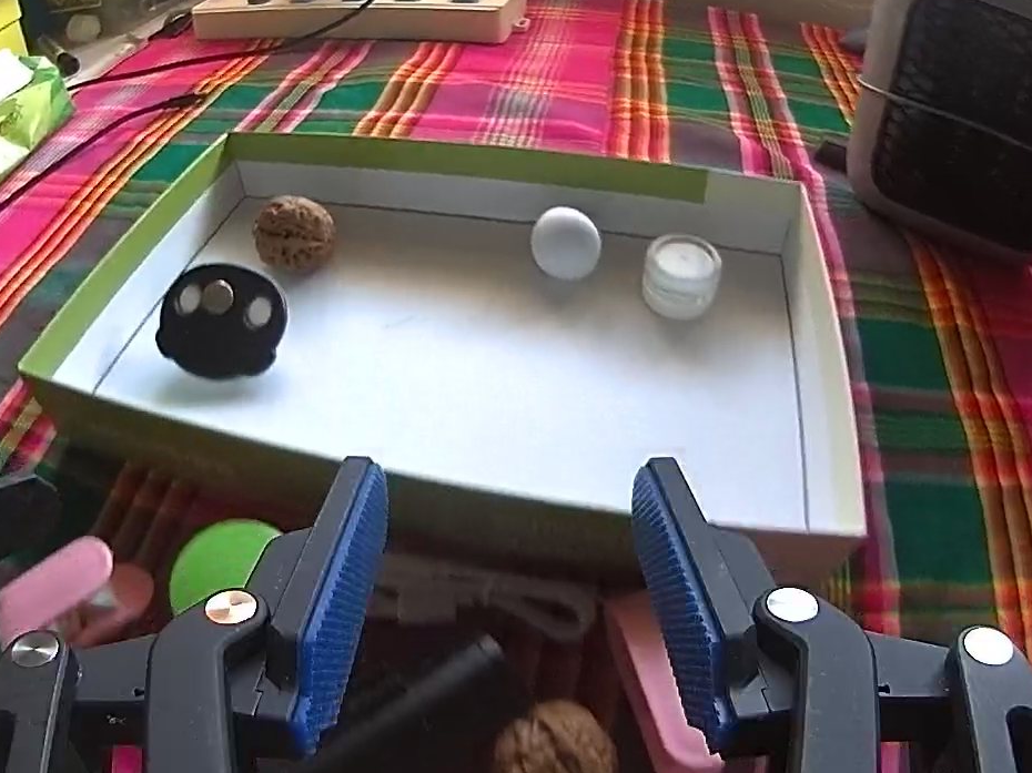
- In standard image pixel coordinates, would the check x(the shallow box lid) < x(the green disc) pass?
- no
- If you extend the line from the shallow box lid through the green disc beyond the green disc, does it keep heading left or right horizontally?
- left
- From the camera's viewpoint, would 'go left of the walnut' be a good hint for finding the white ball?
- no
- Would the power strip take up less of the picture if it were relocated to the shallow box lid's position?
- no
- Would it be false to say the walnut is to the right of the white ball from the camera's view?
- yes
